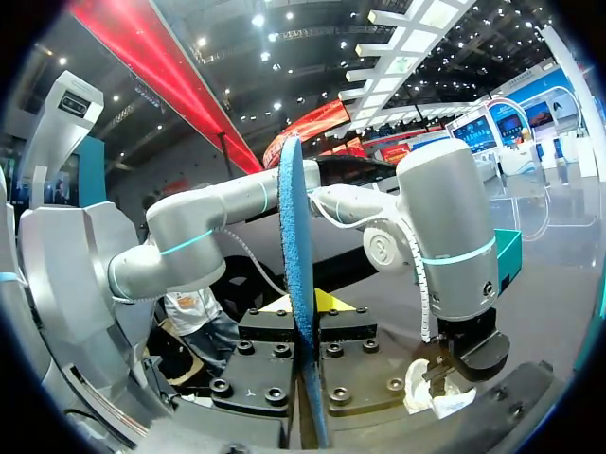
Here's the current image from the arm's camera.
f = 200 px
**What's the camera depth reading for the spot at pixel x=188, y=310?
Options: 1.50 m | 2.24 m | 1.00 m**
1.00 m

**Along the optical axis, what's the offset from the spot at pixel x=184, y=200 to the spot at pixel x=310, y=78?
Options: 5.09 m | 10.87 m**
5.09 m

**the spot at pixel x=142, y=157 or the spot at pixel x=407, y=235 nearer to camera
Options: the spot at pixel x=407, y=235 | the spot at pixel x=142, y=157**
the spot at pixel x=407, y=235

